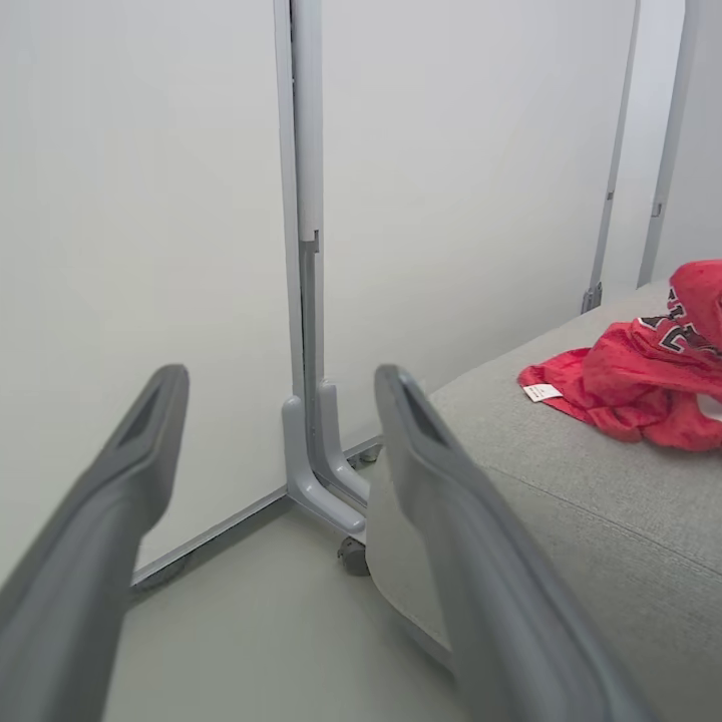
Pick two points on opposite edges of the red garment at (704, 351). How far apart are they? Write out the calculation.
Physical size: about 15.1 cm
Edge pixels: (686, 449), (721, 260)
Size in pixels = sqrt((721 - 686)^2 + (449 - 260)^2) = 192 px
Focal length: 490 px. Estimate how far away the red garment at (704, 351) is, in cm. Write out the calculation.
Distance from the camera = focal length * physical size / size in pixels = 490 * 15.1 / 192 = 38.5 cm
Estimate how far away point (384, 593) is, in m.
0.575
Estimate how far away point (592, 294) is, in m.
1.494
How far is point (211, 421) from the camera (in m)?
0.708
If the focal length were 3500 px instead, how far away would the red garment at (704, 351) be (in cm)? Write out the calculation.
Distance from the camera = focal length * physical size / size in pixels = 3500 * 15.1 / 192 = 275.3 cm
